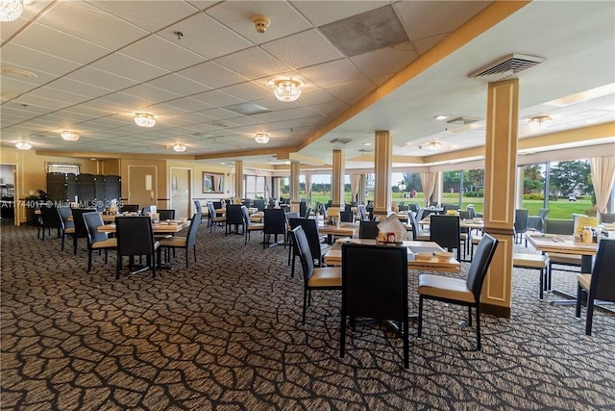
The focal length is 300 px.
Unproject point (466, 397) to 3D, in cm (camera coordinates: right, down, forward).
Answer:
(104, 126, 195)

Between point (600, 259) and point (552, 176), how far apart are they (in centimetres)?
776

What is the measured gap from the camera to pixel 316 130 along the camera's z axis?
7039mm

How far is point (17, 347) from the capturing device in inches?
97.0

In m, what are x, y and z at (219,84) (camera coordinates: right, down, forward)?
(-1.18, -1.62, 3.98)

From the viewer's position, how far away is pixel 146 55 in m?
3.12

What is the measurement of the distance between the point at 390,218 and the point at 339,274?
78 centimetres

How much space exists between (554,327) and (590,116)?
506 centimetres

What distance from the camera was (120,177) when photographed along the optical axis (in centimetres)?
1180

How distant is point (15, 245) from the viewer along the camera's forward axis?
6.76m

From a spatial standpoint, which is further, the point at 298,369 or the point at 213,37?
the point at 213,37

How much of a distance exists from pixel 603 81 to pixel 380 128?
3.11 m

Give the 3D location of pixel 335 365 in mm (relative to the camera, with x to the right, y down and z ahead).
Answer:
(218, 1229, 2291)

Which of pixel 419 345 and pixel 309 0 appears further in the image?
pixel 419 345

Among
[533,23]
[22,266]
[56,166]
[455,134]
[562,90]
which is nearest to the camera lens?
[533,23]

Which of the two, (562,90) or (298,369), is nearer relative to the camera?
(298,369)

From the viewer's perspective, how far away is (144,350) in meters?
2.46

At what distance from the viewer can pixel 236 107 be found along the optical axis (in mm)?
5105

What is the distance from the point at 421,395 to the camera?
6.47 feet

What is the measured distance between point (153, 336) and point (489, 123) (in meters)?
4.07

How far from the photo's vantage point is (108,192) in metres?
11.4

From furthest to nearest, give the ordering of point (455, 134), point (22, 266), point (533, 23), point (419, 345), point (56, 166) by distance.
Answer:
point (56, 166), point (455, 134), point (22, 266), point (419, 345), point (533, 23)

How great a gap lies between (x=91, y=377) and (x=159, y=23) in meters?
2.81
